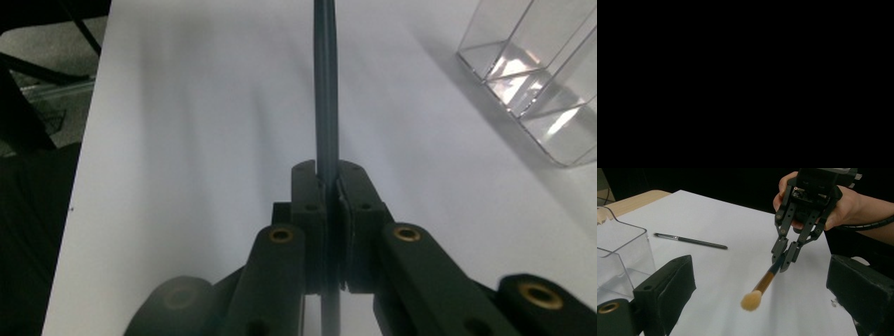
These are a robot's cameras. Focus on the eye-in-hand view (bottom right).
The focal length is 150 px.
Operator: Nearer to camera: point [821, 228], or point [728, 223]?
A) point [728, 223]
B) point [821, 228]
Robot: B
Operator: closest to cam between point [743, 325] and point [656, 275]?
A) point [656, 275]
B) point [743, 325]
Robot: A
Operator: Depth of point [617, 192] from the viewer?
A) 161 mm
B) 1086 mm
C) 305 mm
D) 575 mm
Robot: B
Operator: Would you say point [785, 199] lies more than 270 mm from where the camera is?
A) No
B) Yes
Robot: A
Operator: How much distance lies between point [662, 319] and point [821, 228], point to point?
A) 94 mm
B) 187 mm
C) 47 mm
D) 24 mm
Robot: B
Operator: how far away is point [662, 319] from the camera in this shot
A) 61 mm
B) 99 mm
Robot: A
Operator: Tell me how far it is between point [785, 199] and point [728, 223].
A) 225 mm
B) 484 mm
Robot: A
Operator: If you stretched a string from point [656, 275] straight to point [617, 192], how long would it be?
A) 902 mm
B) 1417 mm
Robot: B
